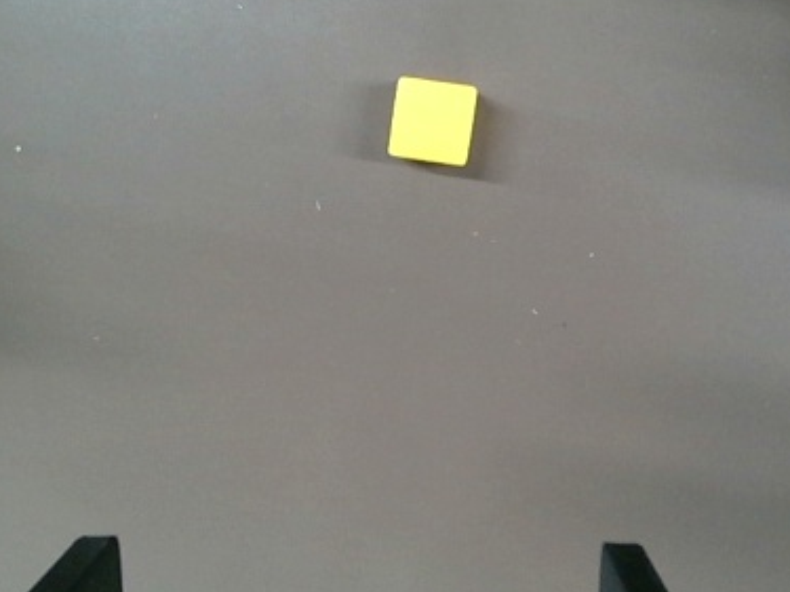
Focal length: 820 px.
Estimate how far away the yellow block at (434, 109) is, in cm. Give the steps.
Physical size: about 5.1 cm
Endpoints: (427, 162), (438, 80)
Size in pixels = sqrt((438 - 427)^2 + (162 - 80)^2) = 83 px
Distance from the camera = focal length * physical size / size in pixels = 820 * 5.1 / 83 = 50.4 cm
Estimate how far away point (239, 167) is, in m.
0.57
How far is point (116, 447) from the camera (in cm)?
61.0
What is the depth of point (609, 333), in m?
0.56
